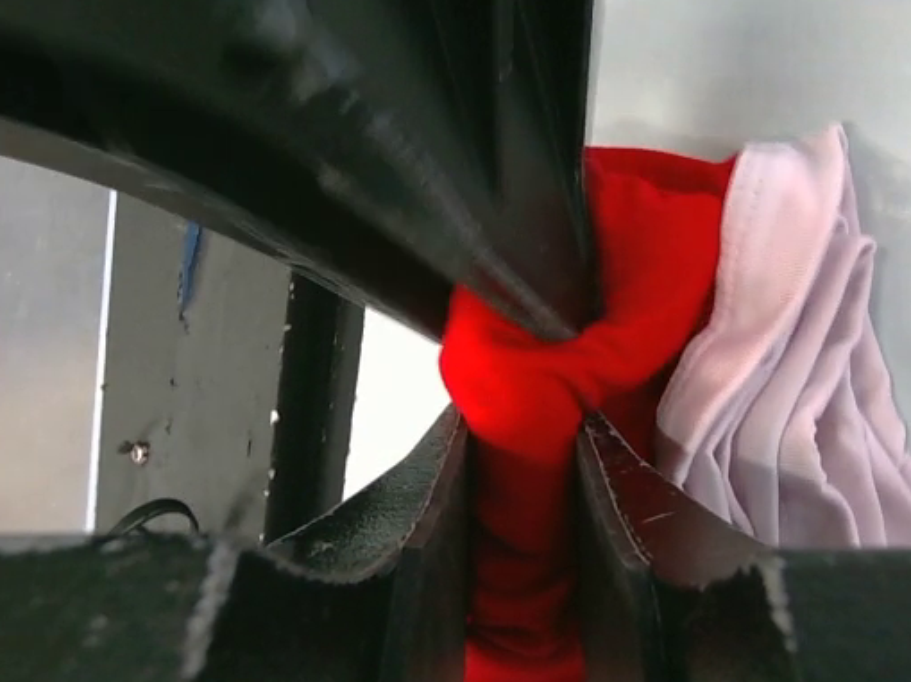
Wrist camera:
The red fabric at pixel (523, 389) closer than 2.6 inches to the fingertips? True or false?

True.

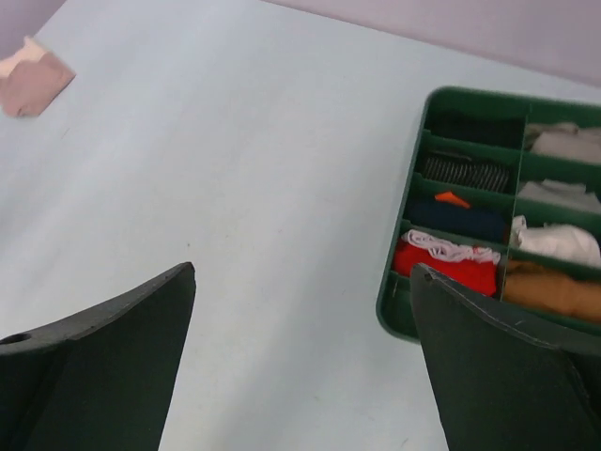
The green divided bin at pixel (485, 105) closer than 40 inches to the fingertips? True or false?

True.

